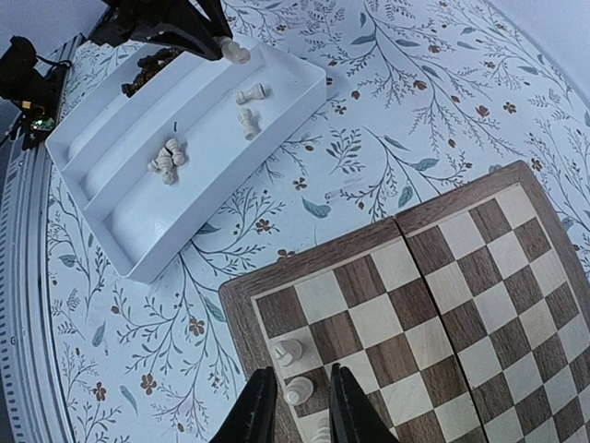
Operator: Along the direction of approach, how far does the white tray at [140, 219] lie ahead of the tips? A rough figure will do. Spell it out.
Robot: twenty centimetres
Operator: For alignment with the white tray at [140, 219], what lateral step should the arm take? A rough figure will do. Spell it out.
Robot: sixteen centimetres left
